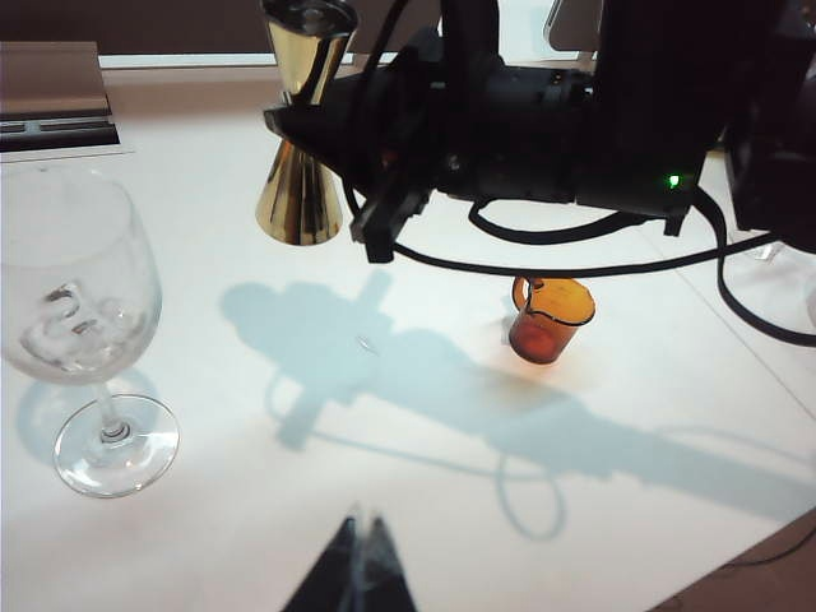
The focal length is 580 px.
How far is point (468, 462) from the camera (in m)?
0.43
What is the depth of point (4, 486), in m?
0.35
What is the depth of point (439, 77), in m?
0.25
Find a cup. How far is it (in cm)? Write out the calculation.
Location: (553, 306)
Endpoints: (515, 319), (586, 323)
Span in the image = sqrt((586 - 515)^2 + (323 - 319)^2) = 71 px
Physical span ≈ 6.0 cm
Distance = focal length * physical span / span in the image = 580 * 6.0 / 71 = 49.0 cm
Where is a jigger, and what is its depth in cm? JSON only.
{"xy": [310, 31], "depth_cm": 24.5}
